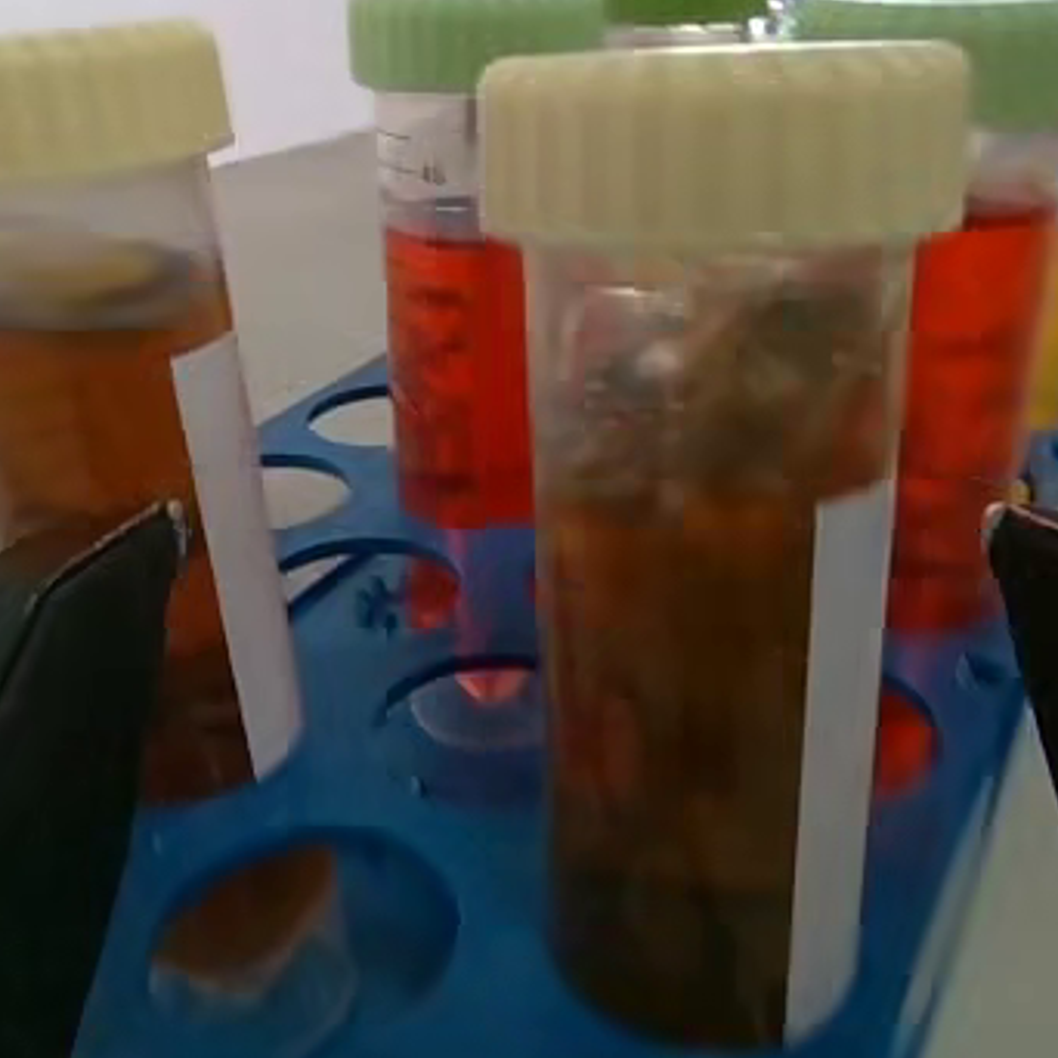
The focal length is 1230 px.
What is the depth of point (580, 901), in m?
0.108
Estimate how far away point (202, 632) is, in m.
0.128
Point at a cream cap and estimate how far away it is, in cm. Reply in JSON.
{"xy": [703, 146], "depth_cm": 8.1}
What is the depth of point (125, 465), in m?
0.120
